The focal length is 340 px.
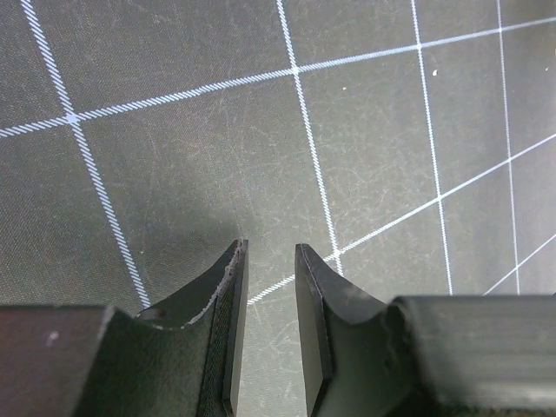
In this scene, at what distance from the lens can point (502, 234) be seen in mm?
310

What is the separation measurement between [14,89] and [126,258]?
7.6 centimetres

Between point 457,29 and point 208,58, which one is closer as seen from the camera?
point 208,58

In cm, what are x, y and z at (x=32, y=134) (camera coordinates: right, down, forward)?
(-9.2, -2.9, 12.6)

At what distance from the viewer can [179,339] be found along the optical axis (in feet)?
0.146

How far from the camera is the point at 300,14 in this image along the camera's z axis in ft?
0.588

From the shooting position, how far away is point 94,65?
0.134m

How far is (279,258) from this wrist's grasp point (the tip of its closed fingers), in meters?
0.040

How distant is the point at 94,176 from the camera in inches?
5.45

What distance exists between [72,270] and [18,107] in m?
0.065

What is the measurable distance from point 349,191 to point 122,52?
140 mm

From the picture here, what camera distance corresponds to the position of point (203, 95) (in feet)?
0.518

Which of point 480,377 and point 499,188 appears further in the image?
point 499,188

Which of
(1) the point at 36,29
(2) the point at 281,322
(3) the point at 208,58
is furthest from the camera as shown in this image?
(2) the point at 281,322

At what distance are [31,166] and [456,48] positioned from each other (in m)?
0.275

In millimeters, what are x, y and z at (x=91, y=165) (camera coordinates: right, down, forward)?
(-76, -18, 137)

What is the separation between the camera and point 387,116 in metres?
0.220

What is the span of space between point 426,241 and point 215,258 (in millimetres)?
164

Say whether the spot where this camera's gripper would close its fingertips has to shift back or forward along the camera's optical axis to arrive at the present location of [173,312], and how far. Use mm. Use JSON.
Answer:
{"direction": "back", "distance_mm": 74}

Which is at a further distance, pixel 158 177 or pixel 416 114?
pixel 416 114

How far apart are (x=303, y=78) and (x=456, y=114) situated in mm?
141

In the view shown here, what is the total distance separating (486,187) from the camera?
28.8cm

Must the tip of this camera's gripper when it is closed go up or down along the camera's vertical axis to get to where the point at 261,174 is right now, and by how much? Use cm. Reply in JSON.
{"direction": "up", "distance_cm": 3.7}

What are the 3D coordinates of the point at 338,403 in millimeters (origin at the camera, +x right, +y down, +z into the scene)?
(12, 39, 67)

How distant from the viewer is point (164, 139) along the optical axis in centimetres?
15.1

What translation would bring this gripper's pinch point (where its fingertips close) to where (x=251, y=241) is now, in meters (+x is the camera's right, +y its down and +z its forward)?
(-0.011, -0.002, 0.029)

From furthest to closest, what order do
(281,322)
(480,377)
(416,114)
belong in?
(416,114) → (281,322) → (480,377)
